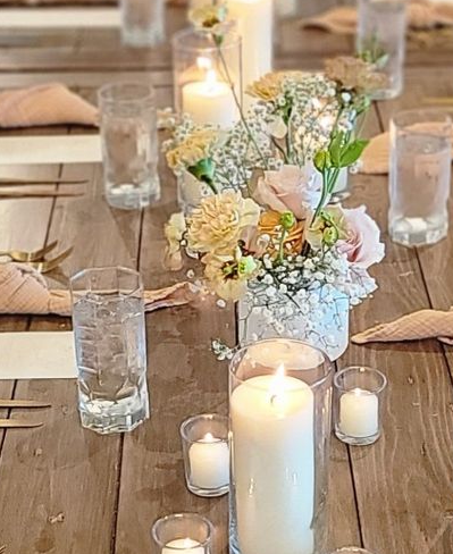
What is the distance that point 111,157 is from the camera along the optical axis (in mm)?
2026

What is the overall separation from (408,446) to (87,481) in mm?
319

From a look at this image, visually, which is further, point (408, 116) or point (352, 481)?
point (408, 116)

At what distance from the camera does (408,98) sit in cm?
243

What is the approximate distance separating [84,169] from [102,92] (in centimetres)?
17

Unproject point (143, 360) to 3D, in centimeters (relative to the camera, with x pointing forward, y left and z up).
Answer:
(152, 9, -9)

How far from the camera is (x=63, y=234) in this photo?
195 cm

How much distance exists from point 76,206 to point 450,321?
0.61 meters

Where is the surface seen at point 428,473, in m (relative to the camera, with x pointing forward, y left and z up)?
(1.43, -0.20, -0.19)

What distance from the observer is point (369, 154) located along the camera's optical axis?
2.14 m

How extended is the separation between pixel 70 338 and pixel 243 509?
467 mm

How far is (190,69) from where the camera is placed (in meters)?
2.01

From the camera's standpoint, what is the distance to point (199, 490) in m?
1.40

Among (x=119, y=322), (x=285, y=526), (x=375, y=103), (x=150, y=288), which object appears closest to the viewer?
(x=285, y=526)

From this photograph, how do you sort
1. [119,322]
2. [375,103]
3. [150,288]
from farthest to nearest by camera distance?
1. [375,103]
2. [150,288]
3. [119,322]

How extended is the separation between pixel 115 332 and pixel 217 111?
52 centimetres

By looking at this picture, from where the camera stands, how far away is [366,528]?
4.43ft

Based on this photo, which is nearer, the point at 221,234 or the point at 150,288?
the point at 221,234

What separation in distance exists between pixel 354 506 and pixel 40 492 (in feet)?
0.98

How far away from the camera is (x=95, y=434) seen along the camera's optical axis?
150 centimetres

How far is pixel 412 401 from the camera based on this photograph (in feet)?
5.09

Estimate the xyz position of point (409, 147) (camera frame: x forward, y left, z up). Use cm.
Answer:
(188, -23, 17)

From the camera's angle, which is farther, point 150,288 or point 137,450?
point 150,288
